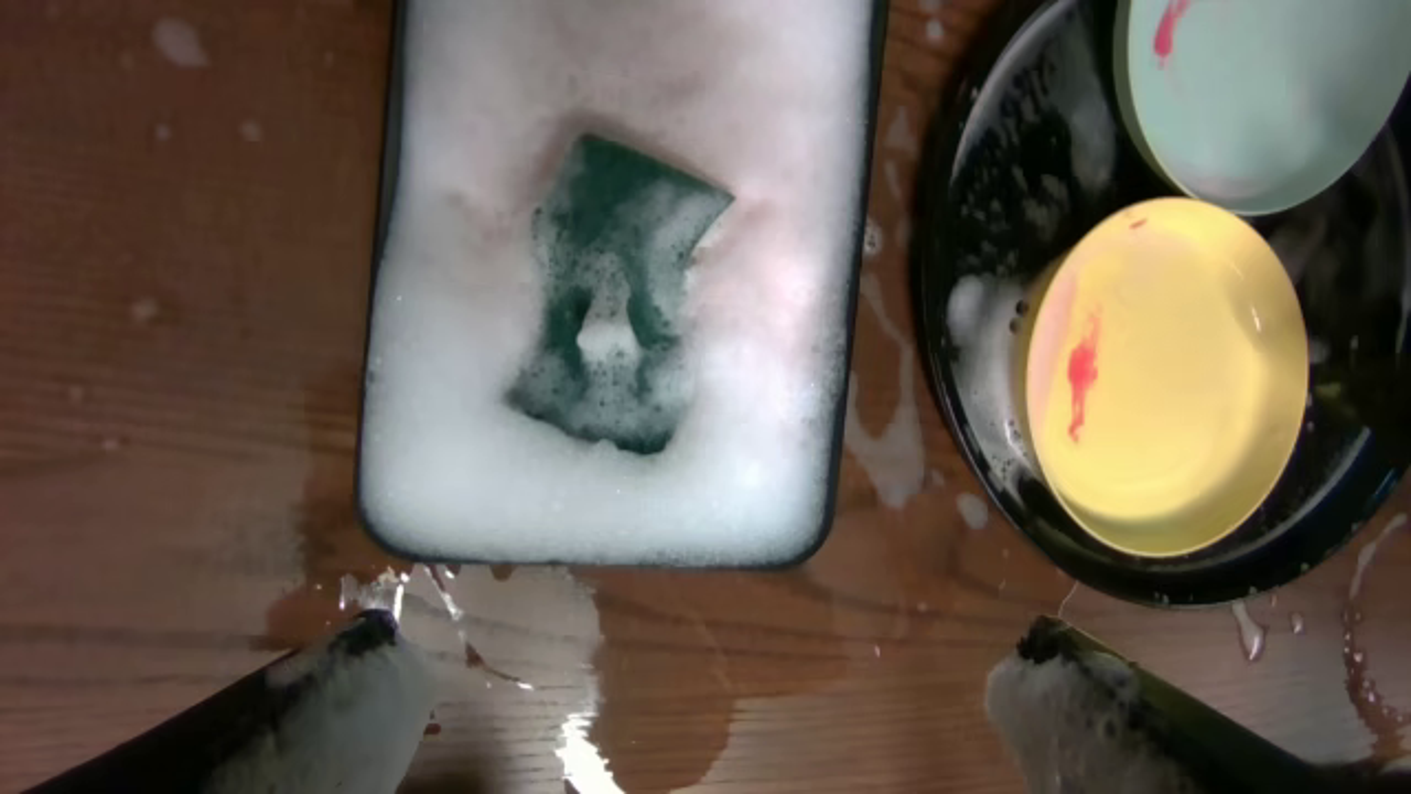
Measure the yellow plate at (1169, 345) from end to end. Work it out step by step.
Real size ≈ 18.9 cm
Edges: (1166, 199), (1166, 554)
Apparent size = 554 - 199 = 355 px
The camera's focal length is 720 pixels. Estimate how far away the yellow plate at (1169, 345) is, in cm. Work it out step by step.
Depth = focal length · real size / apparent size = 720 · 18.9 / 355 = 38.3 cm
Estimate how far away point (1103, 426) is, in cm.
37.9
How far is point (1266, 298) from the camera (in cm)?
39.5
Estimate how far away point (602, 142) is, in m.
0.272
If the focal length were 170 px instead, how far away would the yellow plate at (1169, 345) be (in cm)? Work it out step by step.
Depth = focal length · real size / apparent size = 170 · 18.9 / 355 = 9.1 cm
